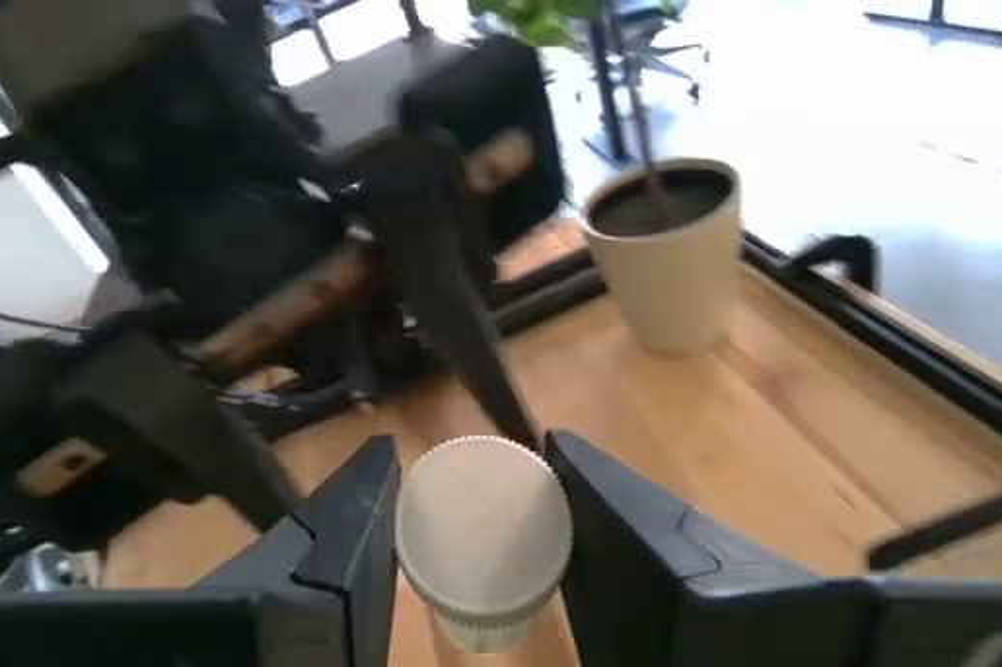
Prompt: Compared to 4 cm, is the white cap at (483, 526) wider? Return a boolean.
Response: False

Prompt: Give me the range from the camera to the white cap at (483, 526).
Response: 8.7 cm

